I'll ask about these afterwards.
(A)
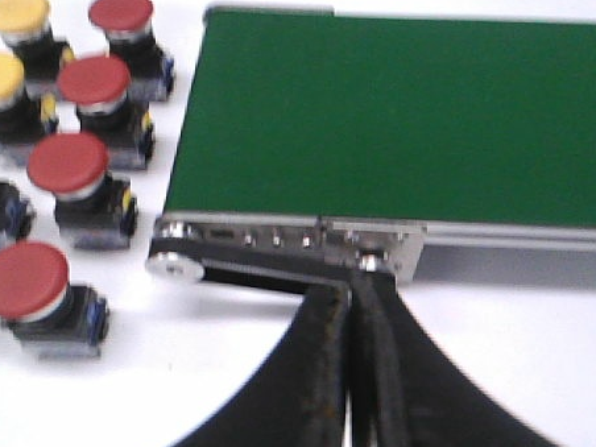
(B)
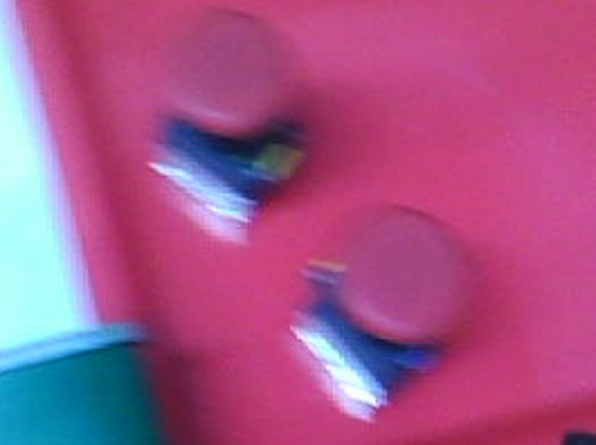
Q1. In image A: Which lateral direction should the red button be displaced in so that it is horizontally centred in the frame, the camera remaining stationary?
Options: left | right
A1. right

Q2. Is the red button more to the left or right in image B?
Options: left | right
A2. right

